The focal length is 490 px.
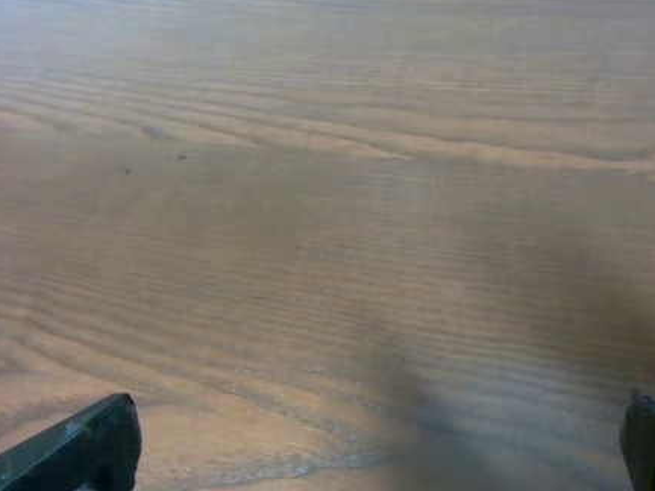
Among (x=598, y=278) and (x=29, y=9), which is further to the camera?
(x=29, y=9)

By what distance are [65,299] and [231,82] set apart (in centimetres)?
20.8

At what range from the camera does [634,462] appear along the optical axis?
86 mm

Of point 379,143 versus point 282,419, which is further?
point 379,143

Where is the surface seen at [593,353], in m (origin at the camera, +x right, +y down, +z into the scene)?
(0.120, 0.049, 0.209)

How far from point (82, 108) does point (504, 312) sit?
365 millimetres

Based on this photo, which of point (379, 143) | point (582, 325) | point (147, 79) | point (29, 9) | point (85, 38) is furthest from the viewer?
point (29, 9)

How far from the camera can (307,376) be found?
23.0 cm

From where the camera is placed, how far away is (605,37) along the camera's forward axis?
1.172 ft

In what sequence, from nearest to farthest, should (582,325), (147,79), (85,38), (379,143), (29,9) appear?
(582,325) < (379,143) < (147,79) < (85,38) < (29,9)

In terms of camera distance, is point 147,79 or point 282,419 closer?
point 282,419

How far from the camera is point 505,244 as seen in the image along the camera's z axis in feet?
0.838

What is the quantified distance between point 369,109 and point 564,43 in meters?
0.163

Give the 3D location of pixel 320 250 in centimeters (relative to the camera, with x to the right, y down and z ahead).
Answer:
(-0.3, 0.3, 27.7)

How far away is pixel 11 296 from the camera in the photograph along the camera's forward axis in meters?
0.297

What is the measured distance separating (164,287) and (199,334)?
0.041 meters

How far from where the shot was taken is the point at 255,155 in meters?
0.339

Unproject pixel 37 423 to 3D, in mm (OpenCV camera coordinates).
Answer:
(-135, 84, 242)

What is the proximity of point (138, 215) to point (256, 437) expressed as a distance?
0.557 feet

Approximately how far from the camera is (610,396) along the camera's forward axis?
0.196 m

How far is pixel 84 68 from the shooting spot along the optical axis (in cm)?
45.8

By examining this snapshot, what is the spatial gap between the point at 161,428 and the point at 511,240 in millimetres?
196

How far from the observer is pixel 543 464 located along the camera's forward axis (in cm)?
18.6
